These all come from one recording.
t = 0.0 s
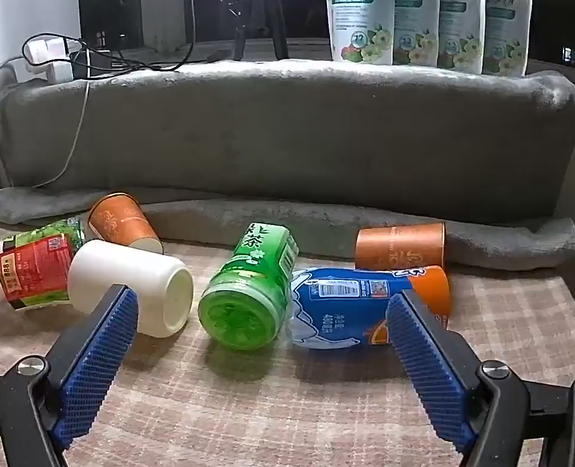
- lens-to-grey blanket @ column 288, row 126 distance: 0.388 meters
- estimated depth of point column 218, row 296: 0.268 meters
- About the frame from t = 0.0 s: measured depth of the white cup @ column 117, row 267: 0.279 meters
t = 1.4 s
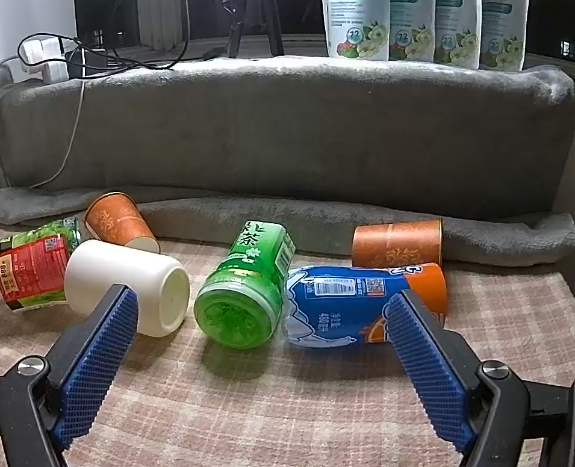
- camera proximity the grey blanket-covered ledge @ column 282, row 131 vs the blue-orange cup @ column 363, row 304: the blue-orange cup
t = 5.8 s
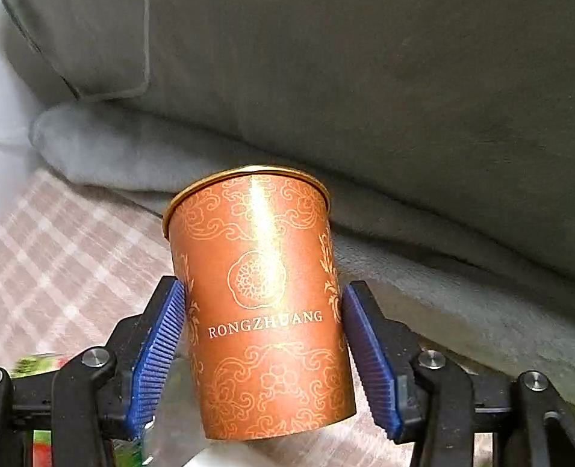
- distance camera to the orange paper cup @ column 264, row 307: 0.104 meters
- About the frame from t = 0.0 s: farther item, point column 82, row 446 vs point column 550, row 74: point column 550, row 74
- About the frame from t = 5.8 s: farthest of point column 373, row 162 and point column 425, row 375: point column 373, row 162
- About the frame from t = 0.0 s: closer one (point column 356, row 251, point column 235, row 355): point column 235, row 355
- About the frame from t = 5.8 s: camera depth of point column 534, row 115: 0.090 meters
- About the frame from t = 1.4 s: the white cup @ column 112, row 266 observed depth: 0.278 meters
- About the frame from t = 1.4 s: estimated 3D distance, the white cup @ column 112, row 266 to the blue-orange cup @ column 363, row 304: 0.197 meters
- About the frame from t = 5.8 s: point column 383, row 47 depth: 0.105 meters
